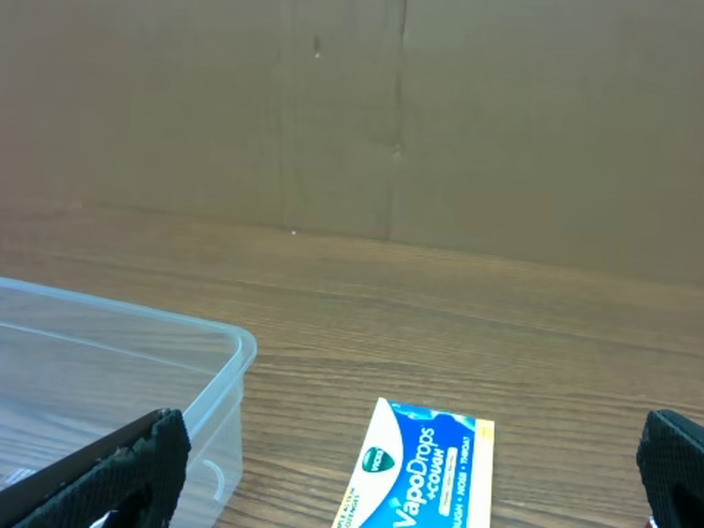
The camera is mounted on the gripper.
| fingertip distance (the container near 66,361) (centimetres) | 32 |
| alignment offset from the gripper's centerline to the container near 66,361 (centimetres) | left 23, down 12 |
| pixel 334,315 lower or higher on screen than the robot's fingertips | higher |
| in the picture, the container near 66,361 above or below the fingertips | above |
